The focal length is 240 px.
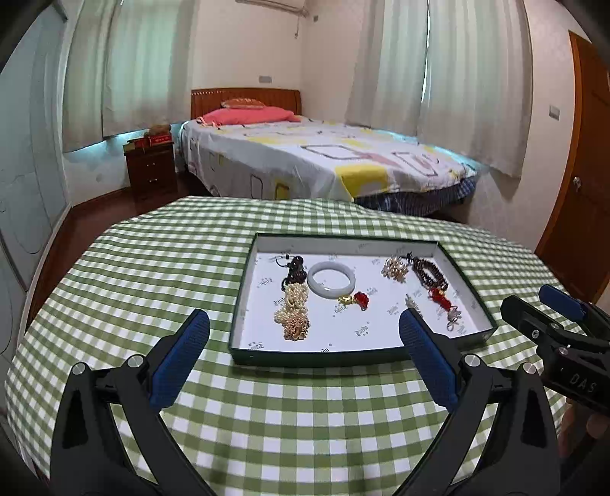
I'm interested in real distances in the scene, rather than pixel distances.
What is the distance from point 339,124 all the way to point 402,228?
76.78 inches

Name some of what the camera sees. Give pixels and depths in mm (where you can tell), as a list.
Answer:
- wooden nightstand (151, 168): 1640 mm
- dark green tray (317, 357): 205 mm
- dark red bead bracelet (429, 273)
- wooden door (580, 191)
- white jade bangle (332, 279)
- bed (324, 160): 672 mm

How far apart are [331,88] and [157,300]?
105.02 inches

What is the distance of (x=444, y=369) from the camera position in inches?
2.56

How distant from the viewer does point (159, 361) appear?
6.6 centimetres

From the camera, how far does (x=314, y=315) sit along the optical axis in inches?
11.06

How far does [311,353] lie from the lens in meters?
0.200

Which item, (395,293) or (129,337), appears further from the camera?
(395,293)

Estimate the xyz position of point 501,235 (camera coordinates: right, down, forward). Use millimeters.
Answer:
(1473, -79, 1311)

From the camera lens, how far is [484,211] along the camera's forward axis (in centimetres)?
138.7

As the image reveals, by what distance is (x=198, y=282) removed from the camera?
0.312 m

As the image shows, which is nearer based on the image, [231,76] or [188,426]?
[188,426]

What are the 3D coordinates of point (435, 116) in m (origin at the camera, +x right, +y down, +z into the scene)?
(0.996, -0.997, 1.397)

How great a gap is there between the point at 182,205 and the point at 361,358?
55.4cm

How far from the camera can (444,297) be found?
0.986 feet

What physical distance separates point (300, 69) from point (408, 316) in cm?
321.5

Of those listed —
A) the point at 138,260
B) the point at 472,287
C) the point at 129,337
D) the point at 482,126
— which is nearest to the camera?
the point at 129,337

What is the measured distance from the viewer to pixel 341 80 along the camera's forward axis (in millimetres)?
2023
